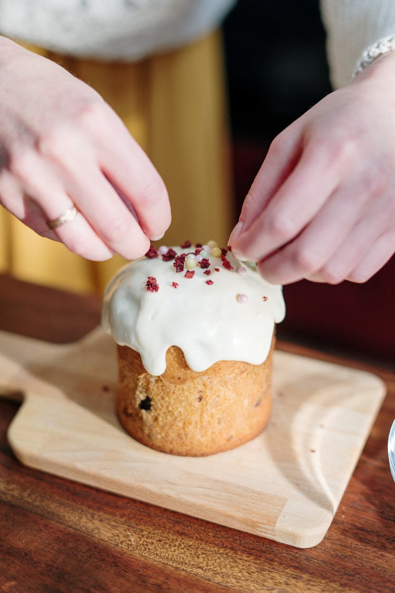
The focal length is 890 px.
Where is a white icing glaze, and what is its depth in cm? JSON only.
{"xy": [193, 313], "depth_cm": 44.1}
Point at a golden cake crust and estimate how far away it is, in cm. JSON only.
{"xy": [193, 402], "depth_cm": 45.8}
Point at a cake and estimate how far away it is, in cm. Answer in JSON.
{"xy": [193, 348], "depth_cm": 43.9}
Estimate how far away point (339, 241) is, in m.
0.385
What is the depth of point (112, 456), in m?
0.461
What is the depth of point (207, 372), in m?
0.452
